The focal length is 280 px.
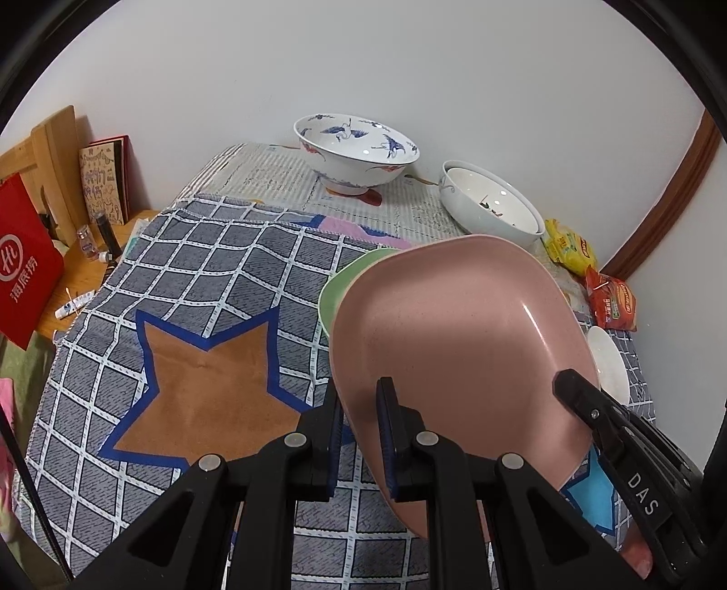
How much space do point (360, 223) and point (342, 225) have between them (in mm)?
38

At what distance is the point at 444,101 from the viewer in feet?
1.15

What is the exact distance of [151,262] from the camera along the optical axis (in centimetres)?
22.6

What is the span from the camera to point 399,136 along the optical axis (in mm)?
375

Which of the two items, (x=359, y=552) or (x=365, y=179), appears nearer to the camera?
(x=359, y=552)

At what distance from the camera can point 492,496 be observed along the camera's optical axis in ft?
0.20

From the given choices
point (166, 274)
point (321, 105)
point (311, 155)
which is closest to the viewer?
point (166, 274)

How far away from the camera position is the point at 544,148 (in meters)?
0.38

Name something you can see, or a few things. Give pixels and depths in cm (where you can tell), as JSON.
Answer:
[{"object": "table", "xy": [218, 400], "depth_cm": 17.3}, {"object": "red bag", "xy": [23, 263]}]

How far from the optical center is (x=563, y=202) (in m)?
0.46

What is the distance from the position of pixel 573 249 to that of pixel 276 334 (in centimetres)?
54.0

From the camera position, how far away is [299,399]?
0.19 meters

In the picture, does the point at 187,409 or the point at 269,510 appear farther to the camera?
the point at 187,409

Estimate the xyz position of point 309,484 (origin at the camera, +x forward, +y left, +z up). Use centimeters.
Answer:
(6.4, 1.3, -4.5)

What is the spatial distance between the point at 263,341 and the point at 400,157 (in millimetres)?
339

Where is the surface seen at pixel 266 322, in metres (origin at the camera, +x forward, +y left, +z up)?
(0.220, 0.076, -0.005)

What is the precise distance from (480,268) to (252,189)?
31.5cm

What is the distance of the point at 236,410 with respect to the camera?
17.5 cm
